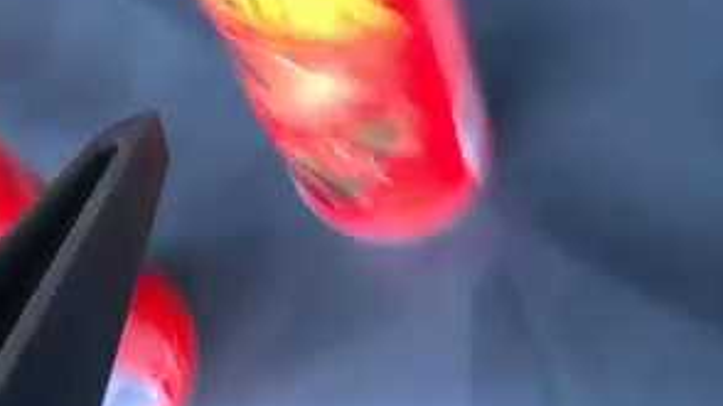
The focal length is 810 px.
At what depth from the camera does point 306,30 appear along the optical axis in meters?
0.161

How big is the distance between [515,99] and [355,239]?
0.069 m

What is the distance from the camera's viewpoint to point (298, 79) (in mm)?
173

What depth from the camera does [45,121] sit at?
0.288m

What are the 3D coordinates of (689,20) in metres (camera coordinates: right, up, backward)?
(0.109, 0.061, -0.259)

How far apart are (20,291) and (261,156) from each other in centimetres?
17.6

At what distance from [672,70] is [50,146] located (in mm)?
211

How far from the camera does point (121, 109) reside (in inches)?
11.22

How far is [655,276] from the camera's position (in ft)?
0.724

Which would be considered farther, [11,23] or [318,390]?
[11,23]

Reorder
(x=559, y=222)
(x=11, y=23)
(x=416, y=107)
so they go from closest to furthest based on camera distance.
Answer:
(x=416, y=107), (x=559, y=222), (x=11, y=23)

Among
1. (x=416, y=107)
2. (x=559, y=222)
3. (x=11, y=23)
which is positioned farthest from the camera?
(x=11, y=23)

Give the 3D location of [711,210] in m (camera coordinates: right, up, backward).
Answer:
(0.101, -0.002, -0.227)

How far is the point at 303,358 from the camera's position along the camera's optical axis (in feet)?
0.753

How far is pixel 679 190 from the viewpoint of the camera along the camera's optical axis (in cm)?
23.1

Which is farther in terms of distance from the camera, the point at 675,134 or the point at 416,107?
the point at 675,134

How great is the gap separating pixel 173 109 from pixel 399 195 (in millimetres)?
107

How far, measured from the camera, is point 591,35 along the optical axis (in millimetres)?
263

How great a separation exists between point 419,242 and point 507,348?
0.041m

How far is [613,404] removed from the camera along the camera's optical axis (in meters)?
0.207

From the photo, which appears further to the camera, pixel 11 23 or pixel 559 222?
pixel 11 23

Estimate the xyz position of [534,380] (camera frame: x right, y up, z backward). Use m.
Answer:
(0.046, -0.047, -0.213)

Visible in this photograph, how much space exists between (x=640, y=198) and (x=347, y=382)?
0.327 ft
